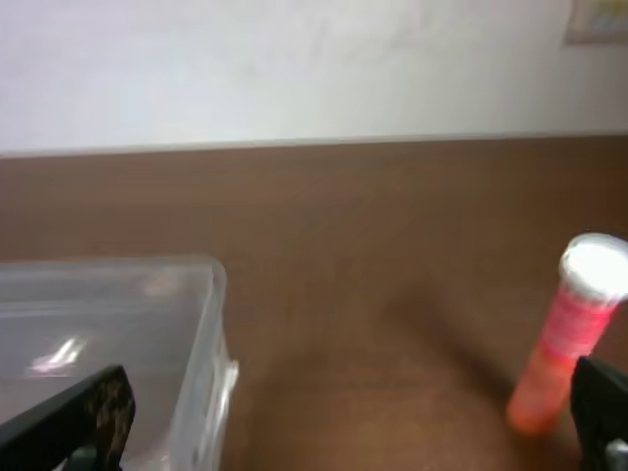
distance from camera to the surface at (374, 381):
0.31 meters
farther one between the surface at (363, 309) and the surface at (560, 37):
the surface at (560, 37)
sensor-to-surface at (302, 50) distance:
0.55 meters
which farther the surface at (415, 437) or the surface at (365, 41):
the surface at (365, 41)
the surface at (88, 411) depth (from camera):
0.08 meters
